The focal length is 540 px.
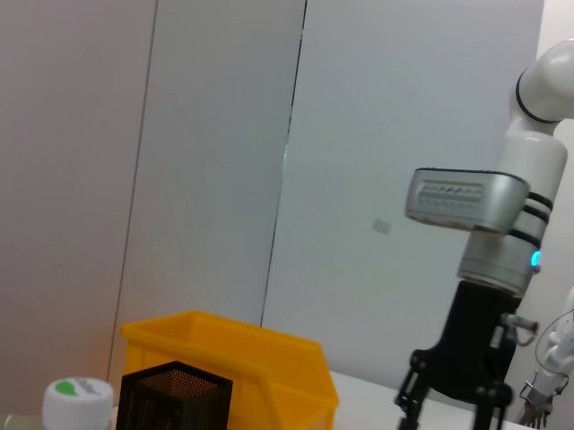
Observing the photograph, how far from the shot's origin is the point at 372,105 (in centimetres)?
94.8

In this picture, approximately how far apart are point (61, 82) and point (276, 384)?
0.408 m

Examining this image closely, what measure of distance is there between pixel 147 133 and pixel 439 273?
532mm

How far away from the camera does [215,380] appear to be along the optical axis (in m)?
0.518

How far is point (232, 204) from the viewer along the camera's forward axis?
85.1 cm

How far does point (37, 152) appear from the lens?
1.685 ft

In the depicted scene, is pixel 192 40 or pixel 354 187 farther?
pixel 354 187

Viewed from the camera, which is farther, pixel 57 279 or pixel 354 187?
pixel 354 187

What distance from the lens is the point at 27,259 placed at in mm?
521

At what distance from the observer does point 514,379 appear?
207.5 centimetres

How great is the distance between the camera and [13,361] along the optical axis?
0.525m

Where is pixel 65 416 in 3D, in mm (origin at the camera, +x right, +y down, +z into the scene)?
(-99, 92, 255)

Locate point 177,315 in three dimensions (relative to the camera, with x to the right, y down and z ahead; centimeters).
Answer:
(-12.9, 12.2, 67.6)

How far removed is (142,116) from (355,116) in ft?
1.442

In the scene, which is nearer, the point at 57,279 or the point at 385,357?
the point at 57,279

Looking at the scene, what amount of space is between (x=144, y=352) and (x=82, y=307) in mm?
83

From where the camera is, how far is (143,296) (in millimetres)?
683
